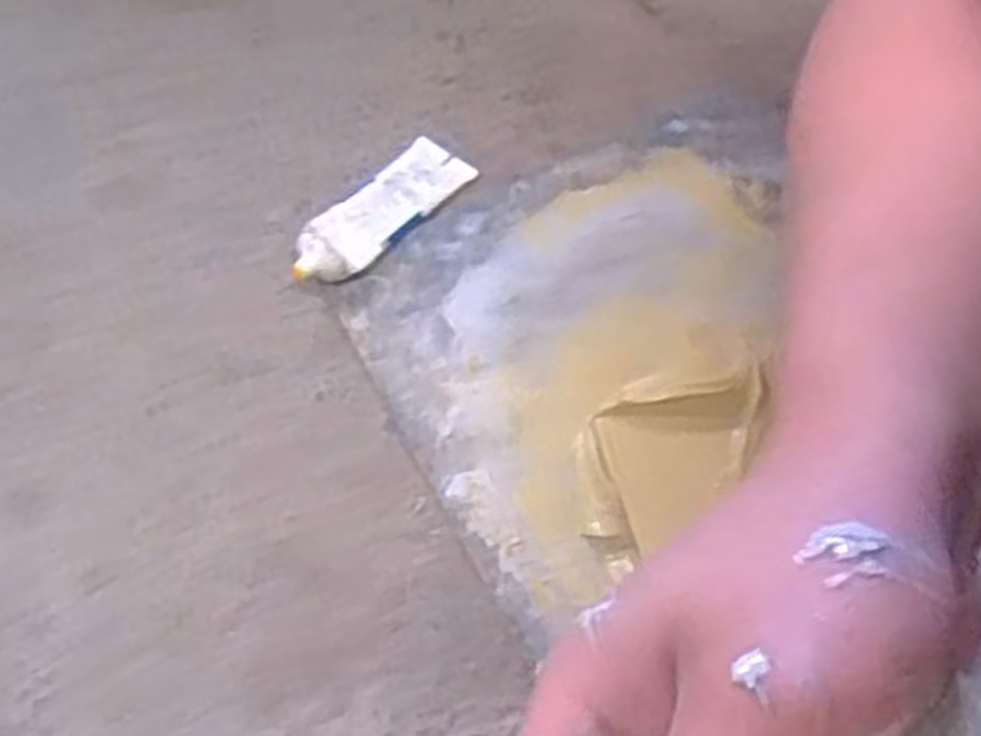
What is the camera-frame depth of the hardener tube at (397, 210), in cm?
73.9
